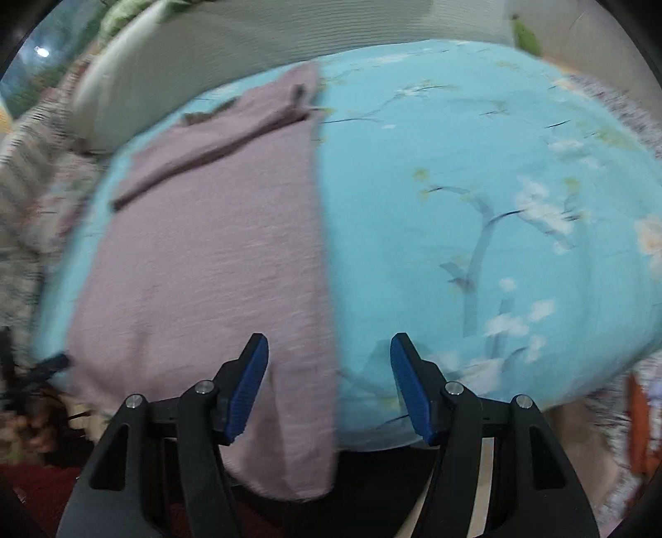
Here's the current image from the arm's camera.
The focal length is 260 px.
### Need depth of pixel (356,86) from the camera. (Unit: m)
0.287 meters

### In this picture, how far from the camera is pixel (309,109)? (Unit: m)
0.287 meters

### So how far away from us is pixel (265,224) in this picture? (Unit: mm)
198 millimeters

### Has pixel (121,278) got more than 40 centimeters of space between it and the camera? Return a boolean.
false

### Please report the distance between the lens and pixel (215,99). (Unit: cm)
44.8 centimeters

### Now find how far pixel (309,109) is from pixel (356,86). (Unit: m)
0.080 meters

